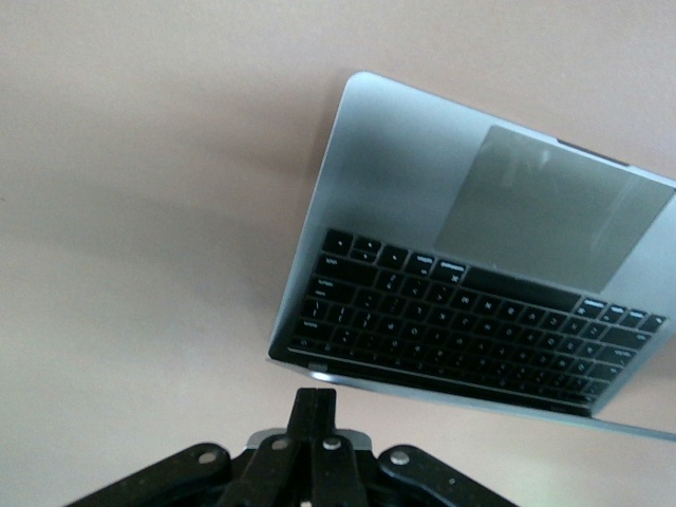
Let me know the depth of point column 337, row 157. (in cm) Format: JSON Answer: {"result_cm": 23.5}
Please report the distance between the lens and the keyboard near column 466, row 329. (in cm) Format: JSON Answer: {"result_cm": 30.5}
Can you estimate how far point column 337, row 157 is from the keyboard near column 466, row 329 in cm? Format: JSON Answer: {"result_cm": 16.2}
